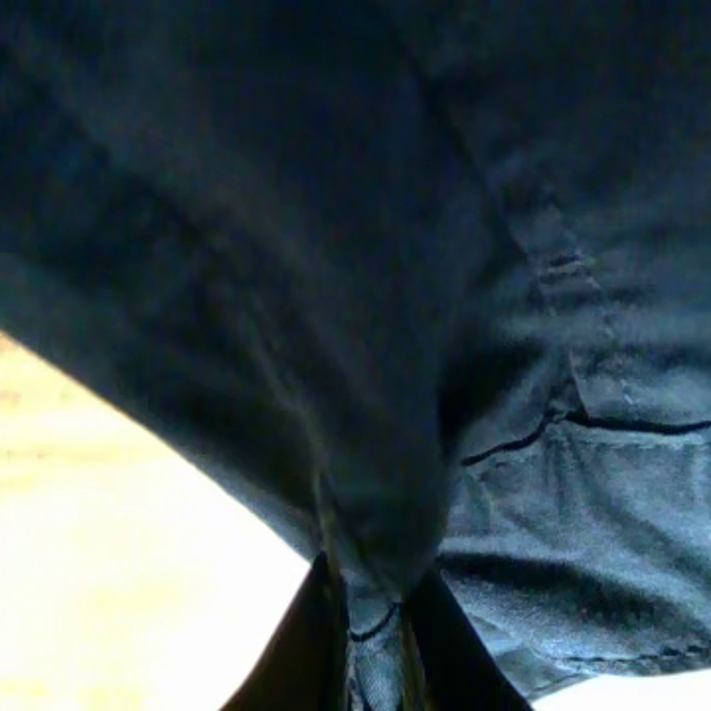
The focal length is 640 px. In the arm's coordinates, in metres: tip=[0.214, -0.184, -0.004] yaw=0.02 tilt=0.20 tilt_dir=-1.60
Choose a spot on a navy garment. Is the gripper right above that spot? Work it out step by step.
Navy garment: pixel (524, 269)
Spot straight below the gripper: (369, 536)
Error right in the picture ~ 0.018 m
Error up in the picture ~ 0.048 m
Picture right, in the arm's axes = (cos(yaw), sin(yaw)) = (cos(0.02), sin(0.02)) = (1.000, 0.020)
Picture up, in the arm's axes = (-sin(yaw), cos(yaw)) = (-0.020, 1.000)
Move = error right * picture right + error up * picture up = 0.018 * (1.000, 0.020) + 0.048 * (-0.020, 1.000) = (0.017, 0.048) m
Target = tip + move = (0.214, -0.184) + (0.017, 0.048) = (0.231, -0.136) m
Distance to move = sqrt(0.017**2 + 0.048**2) = 0.051 m
Lined up (within 0.02 m)? 0.051 >= 0.02, so no
